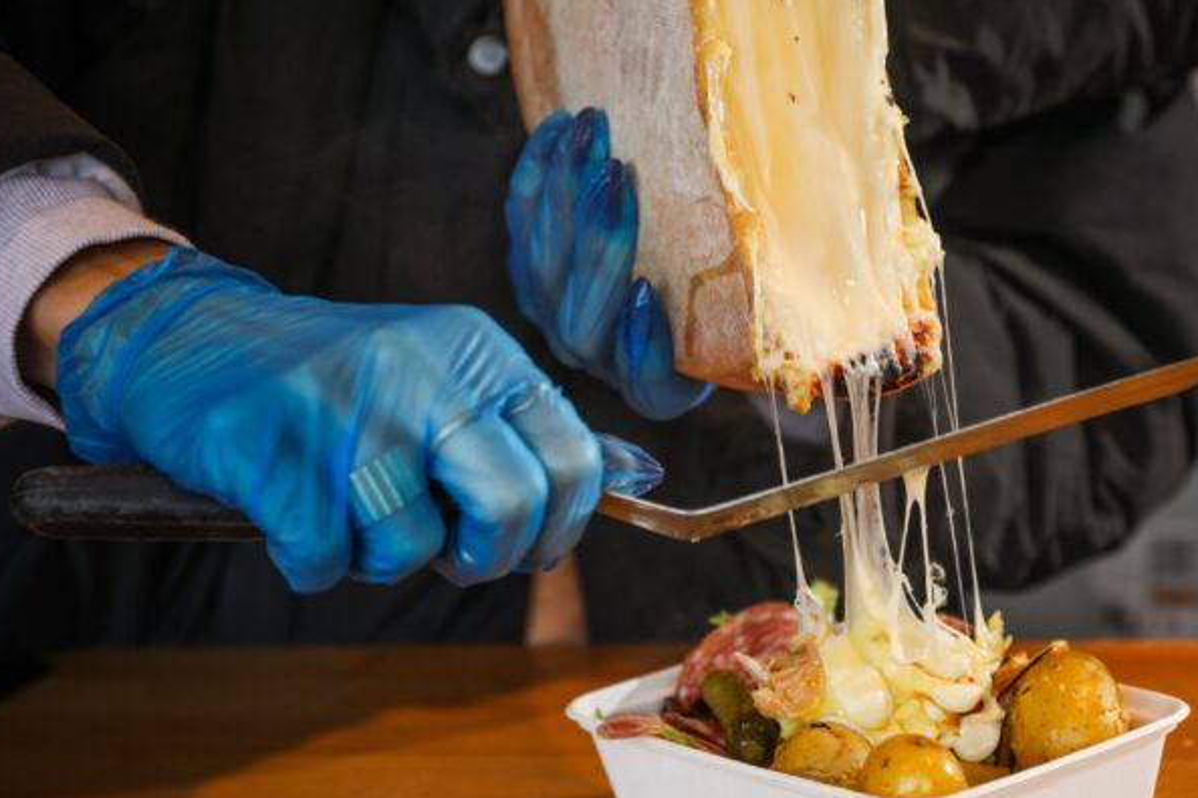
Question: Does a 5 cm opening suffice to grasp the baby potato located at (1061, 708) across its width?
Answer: Yes

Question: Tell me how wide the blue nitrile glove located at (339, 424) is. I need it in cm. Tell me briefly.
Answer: Close to 8.1 cm.

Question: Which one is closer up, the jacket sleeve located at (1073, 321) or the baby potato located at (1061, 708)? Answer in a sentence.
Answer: Pretty sure it's the baby potato.

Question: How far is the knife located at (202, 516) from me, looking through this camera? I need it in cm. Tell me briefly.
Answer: About 85.3 cm.

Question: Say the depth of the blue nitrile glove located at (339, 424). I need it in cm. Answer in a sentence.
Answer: I'd say 83.6 cm.

